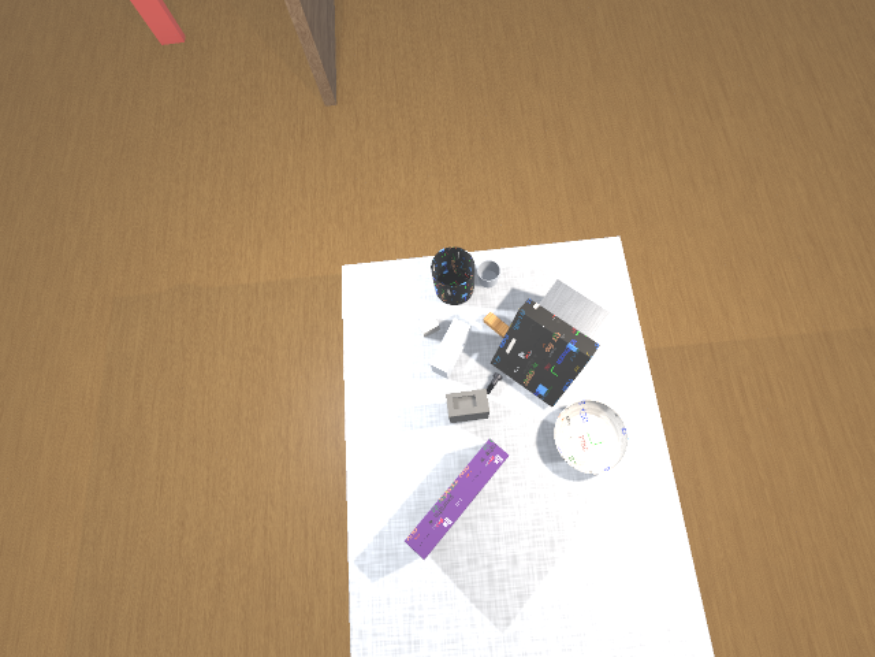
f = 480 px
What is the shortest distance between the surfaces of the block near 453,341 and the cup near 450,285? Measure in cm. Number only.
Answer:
4.1
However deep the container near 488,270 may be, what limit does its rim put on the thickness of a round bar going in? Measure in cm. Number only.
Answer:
3.7
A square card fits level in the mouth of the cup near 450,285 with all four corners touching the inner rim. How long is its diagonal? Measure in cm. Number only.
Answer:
6.8
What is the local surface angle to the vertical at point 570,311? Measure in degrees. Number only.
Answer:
90
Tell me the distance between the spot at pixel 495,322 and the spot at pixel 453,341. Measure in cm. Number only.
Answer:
9.0
